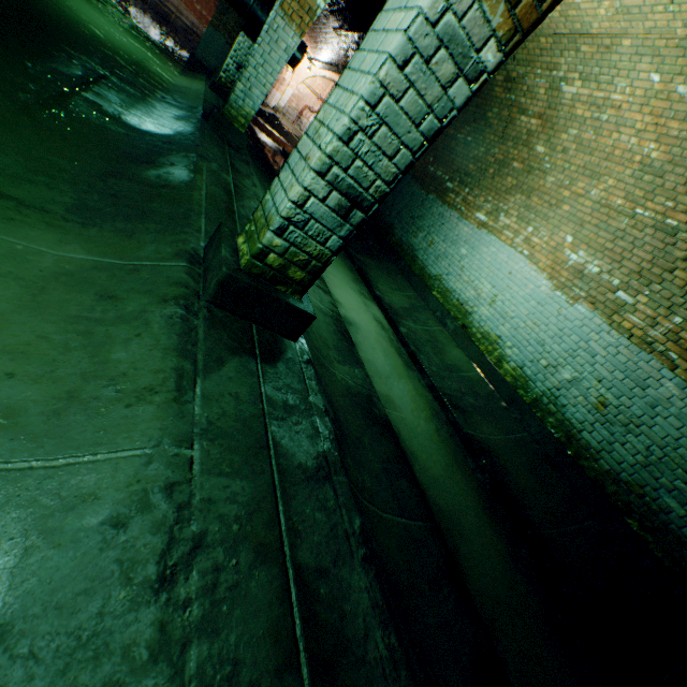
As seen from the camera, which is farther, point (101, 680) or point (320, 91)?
point (320, 91)

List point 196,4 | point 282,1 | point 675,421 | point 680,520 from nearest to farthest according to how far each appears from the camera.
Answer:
point 680,520 < point 675,421 < point 282,1 < point 196,4

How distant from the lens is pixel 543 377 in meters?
5.31

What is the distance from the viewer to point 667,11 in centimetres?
365

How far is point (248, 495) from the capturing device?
120 centimetres

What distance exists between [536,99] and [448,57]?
21.0ft

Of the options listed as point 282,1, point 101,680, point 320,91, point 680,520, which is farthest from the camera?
point 320,91

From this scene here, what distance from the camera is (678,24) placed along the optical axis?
3.66 m

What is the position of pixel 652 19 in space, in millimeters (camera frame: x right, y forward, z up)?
(3452, 3842, 3620)

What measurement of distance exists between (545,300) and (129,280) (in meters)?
5.96

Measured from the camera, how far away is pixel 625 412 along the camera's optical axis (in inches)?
175

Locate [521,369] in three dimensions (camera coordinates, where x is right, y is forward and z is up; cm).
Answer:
(290, 561, -43)

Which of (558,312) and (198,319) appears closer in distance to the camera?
(198,319)

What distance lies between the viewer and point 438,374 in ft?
17.7

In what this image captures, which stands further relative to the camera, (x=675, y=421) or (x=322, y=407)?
(x=675, y=421)

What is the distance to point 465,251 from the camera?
7.35 meters

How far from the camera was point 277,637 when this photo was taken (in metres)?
0.95

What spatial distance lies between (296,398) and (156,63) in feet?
34.9

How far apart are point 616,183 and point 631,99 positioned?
3.45ft

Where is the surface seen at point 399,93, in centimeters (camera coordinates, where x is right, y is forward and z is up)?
(26, 156, 114)

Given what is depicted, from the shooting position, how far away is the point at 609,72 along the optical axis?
483 centimetres

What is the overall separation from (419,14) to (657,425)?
16.5ft

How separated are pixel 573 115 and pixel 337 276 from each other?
15.3 ft
